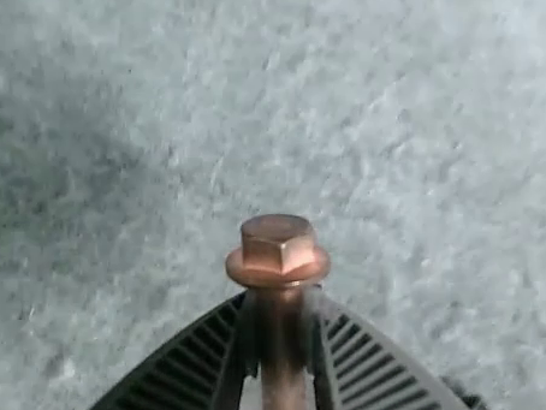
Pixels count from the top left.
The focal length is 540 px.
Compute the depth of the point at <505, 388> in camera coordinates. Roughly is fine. 226 mm
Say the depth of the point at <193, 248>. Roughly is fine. 210 mm
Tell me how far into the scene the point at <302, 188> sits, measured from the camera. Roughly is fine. 232 mm
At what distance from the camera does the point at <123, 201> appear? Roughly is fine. 209 mm
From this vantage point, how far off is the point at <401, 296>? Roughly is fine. 228 mm
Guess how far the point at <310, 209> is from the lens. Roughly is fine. 230 mm
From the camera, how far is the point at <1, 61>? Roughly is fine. 216 mm
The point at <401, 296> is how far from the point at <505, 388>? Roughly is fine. 60 mm
